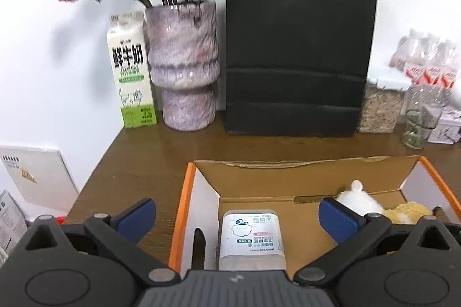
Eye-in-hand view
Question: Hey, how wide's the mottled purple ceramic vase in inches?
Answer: about 4.9 in

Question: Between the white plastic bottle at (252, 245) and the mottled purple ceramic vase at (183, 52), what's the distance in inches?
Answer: about 12.3 in

